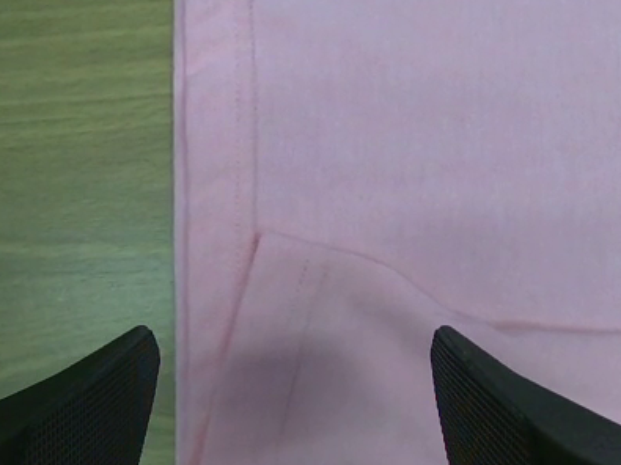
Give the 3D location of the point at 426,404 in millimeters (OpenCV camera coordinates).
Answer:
(38, 57, 199)

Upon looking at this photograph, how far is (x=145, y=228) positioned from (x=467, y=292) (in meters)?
0.108

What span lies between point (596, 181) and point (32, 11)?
198mm

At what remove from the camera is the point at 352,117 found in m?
0.207

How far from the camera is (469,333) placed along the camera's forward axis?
0.660ft

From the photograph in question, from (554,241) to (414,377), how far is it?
0.065 metres

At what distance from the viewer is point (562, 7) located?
212mm

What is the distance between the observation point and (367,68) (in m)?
0.209

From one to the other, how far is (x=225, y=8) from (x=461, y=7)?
80 millimetres

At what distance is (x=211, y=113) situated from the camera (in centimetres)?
20.6

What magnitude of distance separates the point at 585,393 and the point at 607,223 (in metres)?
0.057

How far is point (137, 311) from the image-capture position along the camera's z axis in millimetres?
201

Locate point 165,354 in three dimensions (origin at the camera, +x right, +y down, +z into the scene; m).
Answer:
(-0.047, 0.040, 0.200)

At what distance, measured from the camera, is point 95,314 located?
0.200 m

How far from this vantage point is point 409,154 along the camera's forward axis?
0.678ft

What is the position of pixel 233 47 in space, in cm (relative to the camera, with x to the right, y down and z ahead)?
(-2.6, -6.2, 20.9)

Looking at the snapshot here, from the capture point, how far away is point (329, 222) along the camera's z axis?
204 millimetres

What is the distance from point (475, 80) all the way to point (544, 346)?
0.301 feet
